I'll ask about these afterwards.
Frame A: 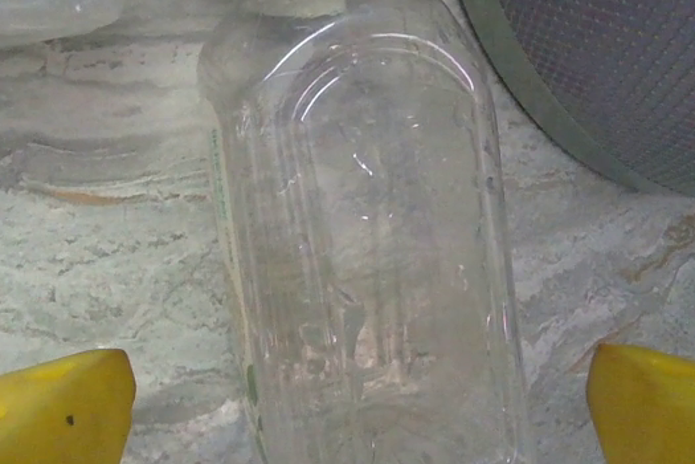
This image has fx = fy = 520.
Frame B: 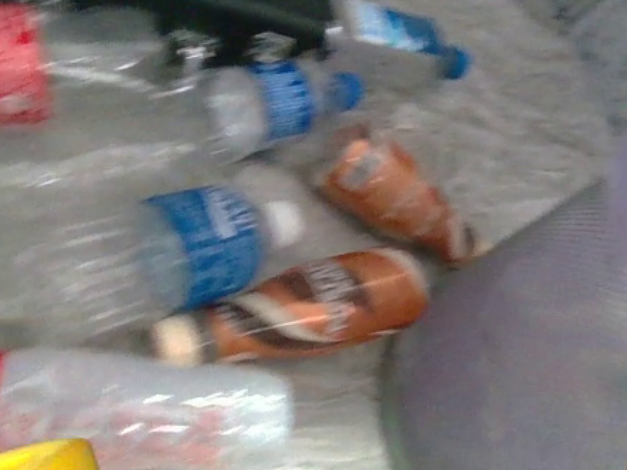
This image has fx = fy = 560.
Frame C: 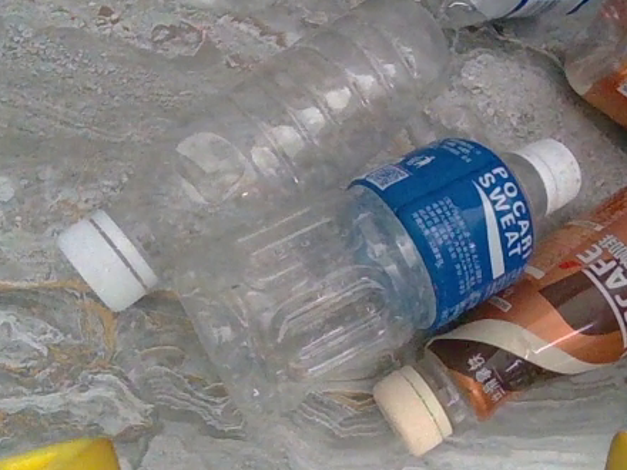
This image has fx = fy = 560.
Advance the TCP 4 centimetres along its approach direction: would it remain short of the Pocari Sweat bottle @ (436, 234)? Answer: yep
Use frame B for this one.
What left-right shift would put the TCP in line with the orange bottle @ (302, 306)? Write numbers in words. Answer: left: three centimetres
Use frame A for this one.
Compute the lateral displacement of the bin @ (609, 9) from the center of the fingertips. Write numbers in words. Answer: right: six centimetres
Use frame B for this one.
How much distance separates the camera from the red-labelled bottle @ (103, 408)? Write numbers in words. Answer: twenty-four centimetres
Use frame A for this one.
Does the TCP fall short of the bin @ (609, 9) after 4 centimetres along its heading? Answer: yep
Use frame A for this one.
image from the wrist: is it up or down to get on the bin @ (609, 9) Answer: up
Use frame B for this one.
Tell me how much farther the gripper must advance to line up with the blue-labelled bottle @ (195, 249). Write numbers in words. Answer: nineteen centimetres
